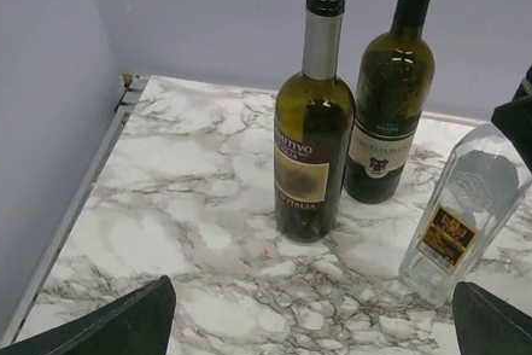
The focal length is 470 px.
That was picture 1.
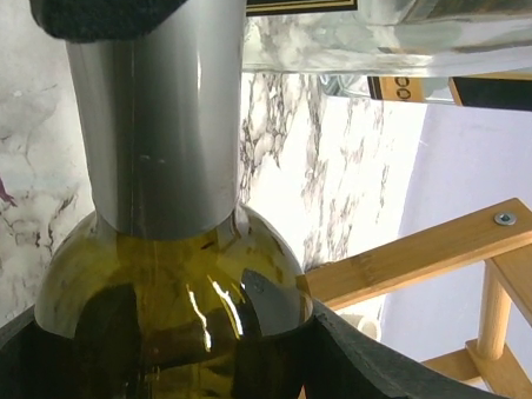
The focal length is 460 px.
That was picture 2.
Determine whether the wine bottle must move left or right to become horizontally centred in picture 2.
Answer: right
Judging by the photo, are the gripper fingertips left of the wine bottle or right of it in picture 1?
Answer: left
